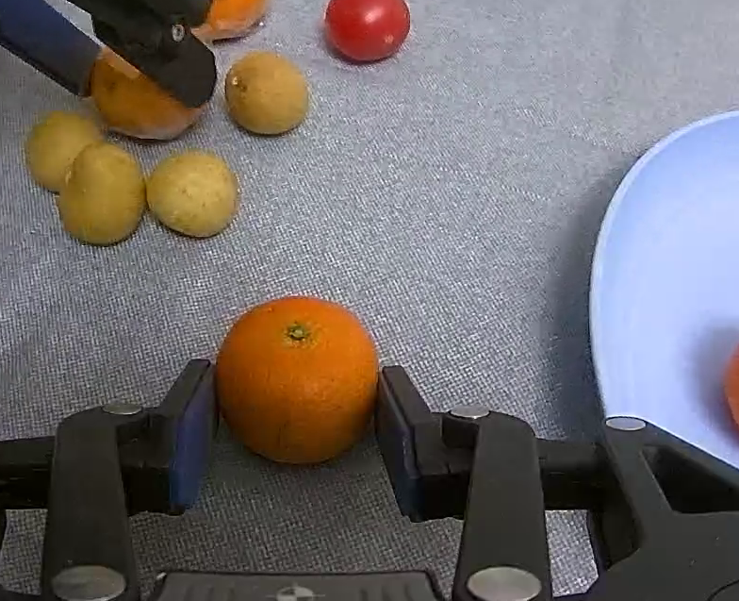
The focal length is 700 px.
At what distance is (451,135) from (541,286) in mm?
65

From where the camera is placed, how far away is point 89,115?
0.753 ft

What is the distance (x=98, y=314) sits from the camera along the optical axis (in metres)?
0.19

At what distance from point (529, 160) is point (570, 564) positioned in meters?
0.13

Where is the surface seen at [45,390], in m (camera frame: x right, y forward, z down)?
(-0.085, 0.171, 0.026)

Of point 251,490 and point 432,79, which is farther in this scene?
point 432,79

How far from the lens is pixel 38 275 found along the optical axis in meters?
0.19

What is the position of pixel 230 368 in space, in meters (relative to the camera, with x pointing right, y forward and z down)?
(-0.026, 0.131, 0.013)

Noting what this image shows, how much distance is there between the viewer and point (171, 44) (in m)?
0.17

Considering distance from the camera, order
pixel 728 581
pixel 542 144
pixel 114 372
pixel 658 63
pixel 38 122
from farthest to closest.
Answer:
pixel 658 63
pixel 542 144
pixel 38 122
pixel 114 372
pixel 728 581

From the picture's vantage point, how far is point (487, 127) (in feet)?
0.77

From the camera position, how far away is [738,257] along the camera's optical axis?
0.20m

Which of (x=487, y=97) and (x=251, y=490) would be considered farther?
(x=487, y=97)

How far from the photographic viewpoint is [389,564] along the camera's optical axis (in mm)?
152

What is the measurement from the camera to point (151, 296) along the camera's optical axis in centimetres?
19.1

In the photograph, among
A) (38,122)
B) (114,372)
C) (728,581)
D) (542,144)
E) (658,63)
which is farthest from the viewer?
(658,63)

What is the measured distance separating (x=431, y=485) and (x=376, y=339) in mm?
92

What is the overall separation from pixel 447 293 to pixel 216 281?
0.07 m

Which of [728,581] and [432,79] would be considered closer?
[728,581]

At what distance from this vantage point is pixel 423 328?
18.8cm

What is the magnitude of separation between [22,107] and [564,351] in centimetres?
20.3

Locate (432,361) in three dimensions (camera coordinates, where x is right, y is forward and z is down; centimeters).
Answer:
(1.6, 18.3, 1.6)

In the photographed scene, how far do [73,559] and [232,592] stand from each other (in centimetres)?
1.7
